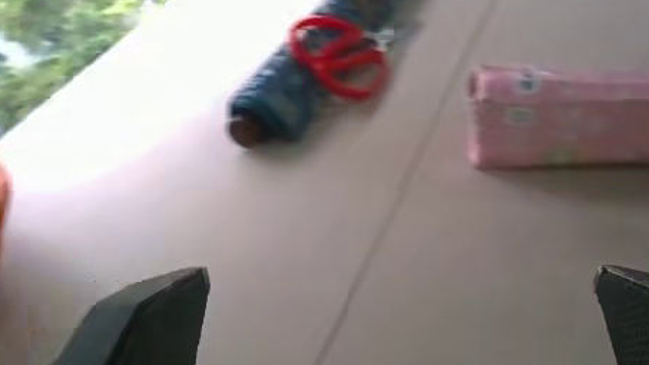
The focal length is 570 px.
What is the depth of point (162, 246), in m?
0.39
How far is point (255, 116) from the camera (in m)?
0.43
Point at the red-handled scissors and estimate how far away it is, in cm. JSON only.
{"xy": [353, 50], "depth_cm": 48.7}
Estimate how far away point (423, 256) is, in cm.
34.8
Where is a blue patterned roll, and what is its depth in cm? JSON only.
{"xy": [280, 100], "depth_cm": 43.2}
